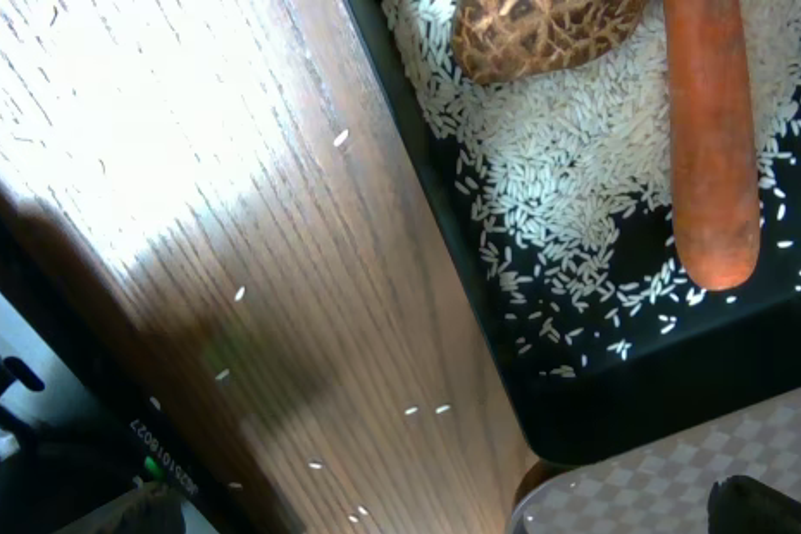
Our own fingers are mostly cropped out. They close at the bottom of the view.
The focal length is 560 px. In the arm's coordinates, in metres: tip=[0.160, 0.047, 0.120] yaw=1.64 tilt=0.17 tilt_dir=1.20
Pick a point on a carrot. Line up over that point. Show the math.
Carrot: pixel (715, 207)
Spot straight below the gripper: (390, 223)
Error right in the picture ≈ 0.107 m
Error up in the picture ≈ 0.014 m
Picture right, in the arm's axes = (cos(yaw), sin(yaw)) = (cos(1.64), sin(1.64)) = (-0.069, 0.998)
Picture up, in the arm's axes = (-sin(yaw), cos(yaw)) = (-0.998, -0.069)
Move = error right · picture right + error up · picture up = 0.107 · (-0.069, 0.998) + 0.014 · (-0.998, -0.069) = (-0.021, 0.106) m
Target = tip + move = (0.160, 0.047) + (-0.021, 0.106) = (0.139, 0.153) m
Length of the move = √((-0.021)² + 0.106²) = 0.108 m
Already lined up (within 0.02 m)? 0.108 ≥ 0.02, so no
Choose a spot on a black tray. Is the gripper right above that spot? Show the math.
Black tray: pixel (758, 345)
Spot straight below the gripper: (390, 223)
Error right in the picture ≈ 0.156 m
Error up in the picture ≈ -0.057 m
Picture right, in the arm's axes = (cos(yaw), sin(yaw)) = (cos(1.64), sin(1.64)) = (-0.069, 0.998)
Picture up, in the arm's axes = (-sin(yaw), cos(yaw)) = (-0.998, -0.069)
Move = error right · picture right + error up · picture up = 0.156 · (-0.069, 0.998) + (-0.057) · (-0.998, -0.069) = (0.046, 0.160) m
Target = tip + move = (0.160, 0.047) + (0.046, 0.160) = (0.206, 0.207) m
Length of the move = √(0.046² + 0.160²) = 0.166 m
Lined up (within 0.02 m)? 0.166 ≥ 0.02, so no
